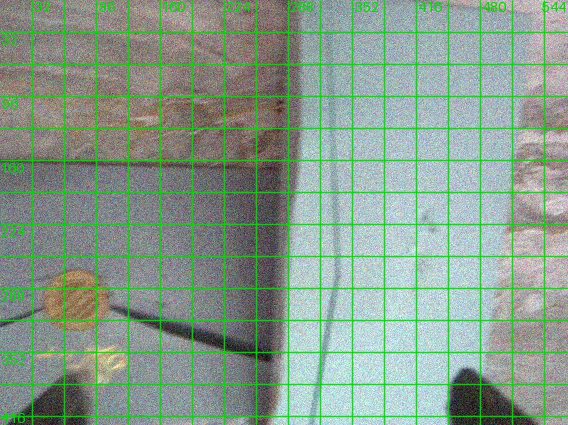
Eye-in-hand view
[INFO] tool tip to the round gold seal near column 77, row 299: 0.098 m
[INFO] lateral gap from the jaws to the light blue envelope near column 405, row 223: right by 0.063 m
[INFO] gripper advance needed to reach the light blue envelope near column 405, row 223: 0.083 m
